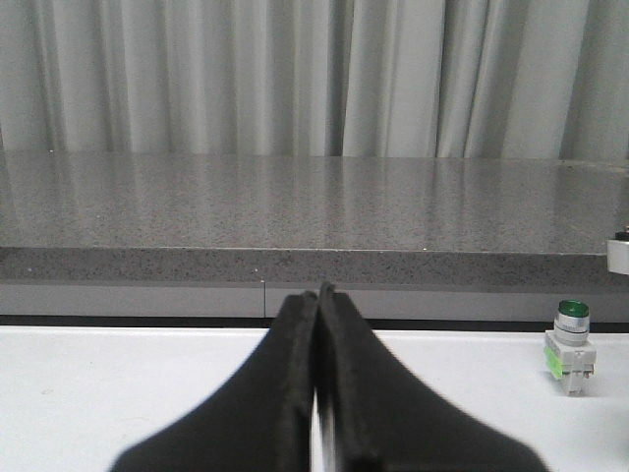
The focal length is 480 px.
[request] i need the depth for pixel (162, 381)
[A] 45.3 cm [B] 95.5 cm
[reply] [A]
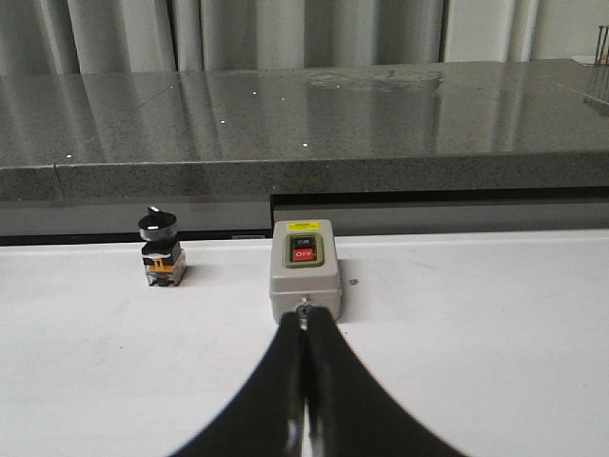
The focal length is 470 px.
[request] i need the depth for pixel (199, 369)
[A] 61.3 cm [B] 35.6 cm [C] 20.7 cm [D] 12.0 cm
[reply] [B]
